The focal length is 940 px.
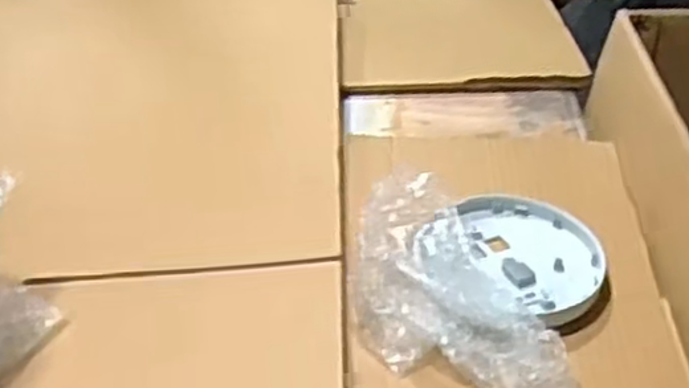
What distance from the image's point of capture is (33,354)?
0.603 m

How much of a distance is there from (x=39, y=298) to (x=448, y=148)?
0.356 m

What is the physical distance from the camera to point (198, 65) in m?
0.867

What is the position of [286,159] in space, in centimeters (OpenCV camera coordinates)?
(-4.5, -2.8, 76.2)

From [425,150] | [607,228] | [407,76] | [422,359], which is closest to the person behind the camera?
[422,359]

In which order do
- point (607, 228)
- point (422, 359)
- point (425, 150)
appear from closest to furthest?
point (422, 359), point (607, 228), point (425, 150)

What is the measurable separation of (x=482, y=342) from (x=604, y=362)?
90 mm

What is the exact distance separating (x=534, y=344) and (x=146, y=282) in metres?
0.266

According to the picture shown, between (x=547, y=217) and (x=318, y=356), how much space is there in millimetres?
233

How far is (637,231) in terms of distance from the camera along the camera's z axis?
2.364 feet

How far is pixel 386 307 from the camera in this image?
2.053ft

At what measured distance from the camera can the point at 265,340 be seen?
60.6 cm

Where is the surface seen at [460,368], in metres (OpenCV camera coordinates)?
(0.076, 0.113, 0.605)

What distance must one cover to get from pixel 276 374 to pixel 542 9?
0.569 meters

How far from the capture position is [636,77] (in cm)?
80.1

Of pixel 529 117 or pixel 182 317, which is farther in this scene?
pixel 529 117

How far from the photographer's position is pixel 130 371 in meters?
0.591

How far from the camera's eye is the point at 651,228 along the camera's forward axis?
719 mm

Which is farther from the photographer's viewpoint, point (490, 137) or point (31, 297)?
point (490, 137)

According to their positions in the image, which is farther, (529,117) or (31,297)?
(529,117)

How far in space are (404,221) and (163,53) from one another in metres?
0.354

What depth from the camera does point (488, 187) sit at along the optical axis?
775mm

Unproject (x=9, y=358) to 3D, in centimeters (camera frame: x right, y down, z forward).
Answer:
(-20.0, 9.9, 59.7)
